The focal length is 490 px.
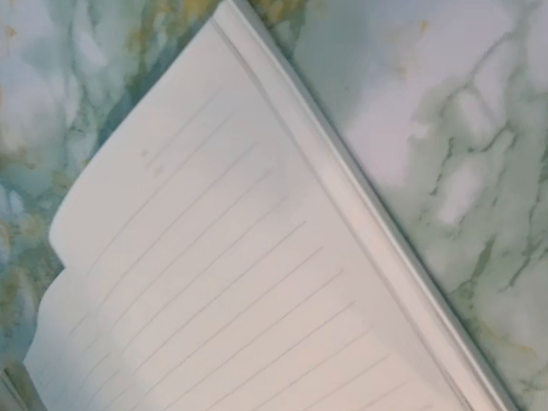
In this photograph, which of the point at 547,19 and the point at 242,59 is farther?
the point at 242,59

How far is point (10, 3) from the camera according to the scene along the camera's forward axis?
0.225 m

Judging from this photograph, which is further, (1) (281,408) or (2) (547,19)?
(1) (281,408)

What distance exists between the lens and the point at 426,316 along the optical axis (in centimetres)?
12.5

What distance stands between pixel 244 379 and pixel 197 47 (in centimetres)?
10.8

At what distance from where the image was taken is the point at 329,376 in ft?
0.521

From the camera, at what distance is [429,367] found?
5.10 inches

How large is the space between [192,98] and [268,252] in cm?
4.9

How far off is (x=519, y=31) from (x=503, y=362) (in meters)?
0.075

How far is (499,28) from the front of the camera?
90 mm

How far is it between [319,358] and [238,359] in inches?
1.55

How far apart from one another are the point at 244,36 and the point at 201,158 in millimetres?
43

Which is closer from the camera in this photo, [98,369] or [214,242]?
[214,242]

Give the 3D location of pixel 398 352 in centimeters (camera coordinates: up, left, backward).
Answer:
(-3.9, -3.5, -13.6)

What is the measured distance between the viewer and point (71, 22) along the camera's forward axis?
20.1 centimetres

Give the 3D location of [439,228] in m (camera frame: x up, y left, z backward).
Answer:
(-0.006, -0.040, -0.116)

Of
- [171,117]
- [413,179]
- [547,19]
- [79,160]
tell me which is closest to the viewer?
[547,19]

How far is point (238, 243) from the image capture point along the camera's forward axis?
0.557 ft

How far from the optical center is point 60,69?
21.6 cm

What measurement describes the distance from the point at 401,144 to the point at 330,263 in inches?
1.69

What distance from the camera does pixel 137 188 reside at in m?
0.200

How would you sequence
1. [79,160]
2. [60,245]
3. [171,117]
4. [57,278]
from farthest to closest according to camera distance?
[57,278] > [60,245] > [79,160] > [171,117]

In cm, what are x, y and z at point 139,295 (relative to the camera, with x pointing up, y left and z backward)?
(-3.2, 4.8, -22.2)
